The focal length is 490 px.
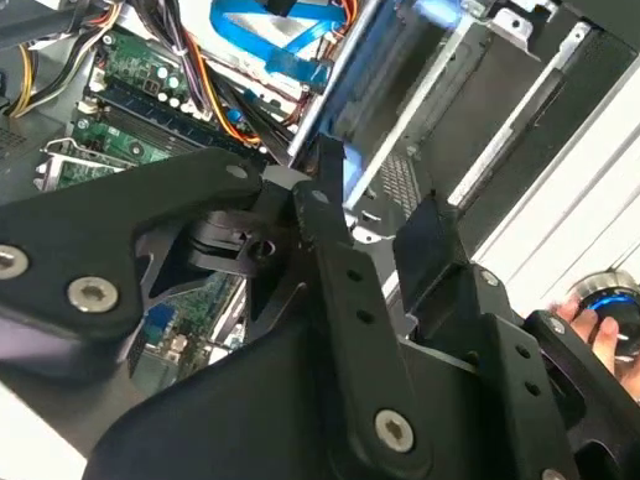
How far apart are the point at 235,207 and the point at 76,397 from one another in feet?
0.16

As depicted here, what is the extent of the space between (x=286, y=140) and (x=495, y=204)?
0.480 ft

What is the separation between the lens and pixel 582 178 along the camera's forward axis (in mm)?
405

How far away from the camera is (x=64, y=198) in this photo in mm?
80

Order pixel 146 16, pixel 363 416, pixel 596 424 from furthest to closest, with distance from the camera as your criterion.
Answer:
pixel 146 16, pixel 596 424, pixel 363 416

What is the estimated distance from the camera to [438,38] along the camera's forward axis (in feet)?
0.69

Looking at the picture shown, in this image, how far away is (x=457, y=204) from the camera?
0.24 metres

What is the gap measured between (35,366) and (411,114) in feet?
0.64

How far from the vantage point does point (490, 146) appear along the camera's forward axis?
0.22 m

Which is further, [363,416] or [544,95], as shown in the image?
[544,95]

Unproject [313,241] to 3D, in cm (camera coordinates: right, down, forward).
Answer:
(-0.1, 0.0, 9.6)

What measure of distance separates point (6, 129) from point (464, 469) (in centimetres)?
39.6

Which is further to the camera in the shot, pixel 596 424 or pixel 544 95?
pixel 544 95

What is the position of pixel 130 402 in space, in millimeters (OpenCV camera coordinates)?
(-26, 22, 68)

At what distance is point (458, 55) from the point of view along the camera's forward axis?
35.1 centimetres

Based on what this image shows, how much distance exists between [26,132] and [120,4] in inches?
4.80

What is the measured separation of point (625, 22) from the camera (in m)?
0.18

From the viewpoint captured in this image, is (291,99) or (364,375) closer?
(364,375)

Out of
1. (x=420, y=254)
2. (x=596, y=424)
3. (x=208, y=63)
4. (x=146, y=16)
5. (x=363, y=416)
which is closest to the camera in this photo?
(x=363, y=416)

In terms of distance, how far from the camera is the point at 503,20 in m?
0.20

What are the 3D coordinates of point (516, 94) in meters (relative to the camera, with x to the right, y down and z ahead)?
(0.093, -0.068, 0.223)

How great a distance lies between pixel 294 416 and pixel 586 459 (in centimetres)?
6.3

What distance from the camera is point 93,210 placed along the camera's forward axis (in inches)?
3.16
